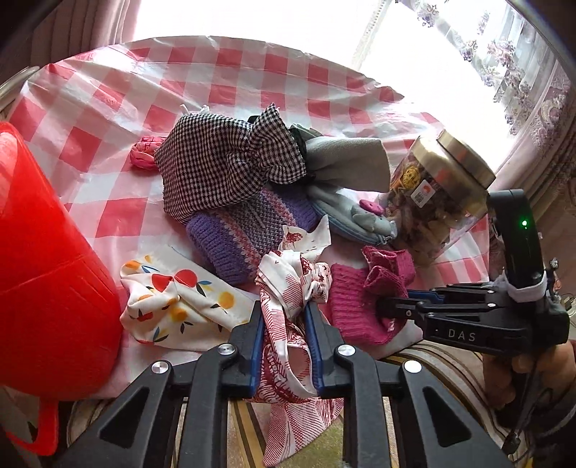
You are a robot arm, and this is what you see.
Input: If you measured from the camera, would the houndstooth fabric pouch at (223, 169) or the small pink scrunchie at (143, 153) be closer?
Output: houndstooth fabric pouch
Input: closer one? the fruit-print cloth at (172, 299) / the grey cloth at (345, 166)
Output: fruit-print cloth
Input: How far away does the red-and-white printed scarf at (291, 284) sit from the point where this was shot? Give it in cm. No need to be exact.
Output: 11
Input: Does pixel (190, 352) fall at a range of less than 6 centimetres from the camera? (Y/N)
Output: N
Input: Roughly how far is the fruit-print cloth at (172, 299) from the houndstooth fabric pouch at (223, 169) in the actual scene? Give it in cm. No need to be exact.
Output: 11
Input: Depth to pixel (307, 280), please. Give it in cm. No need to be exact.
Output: 12
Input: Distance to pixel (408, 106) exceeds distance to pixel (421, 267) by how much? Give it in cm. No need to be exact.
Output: 20
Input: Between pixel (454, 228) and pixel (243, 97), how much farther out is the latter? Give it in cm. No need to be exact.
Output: 16
